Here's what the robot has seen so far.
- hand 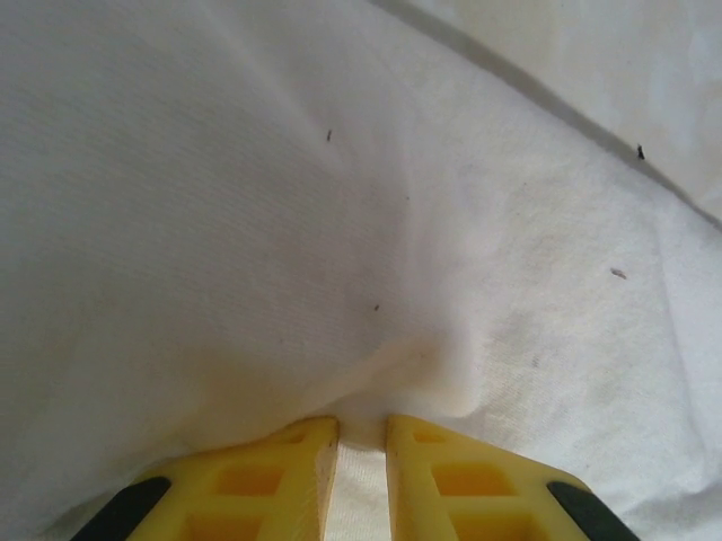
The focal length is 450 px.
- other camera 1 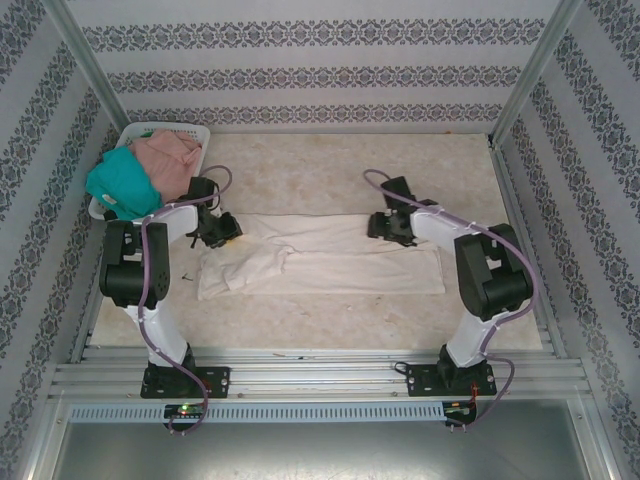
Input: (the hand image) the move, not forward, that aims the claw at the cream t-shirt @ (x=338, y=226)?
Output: 0.003 metres to the left and 0.045 metres up.
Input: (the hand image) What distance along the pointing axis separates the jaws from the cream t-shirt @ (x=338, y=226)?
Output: ~0.006 metres.
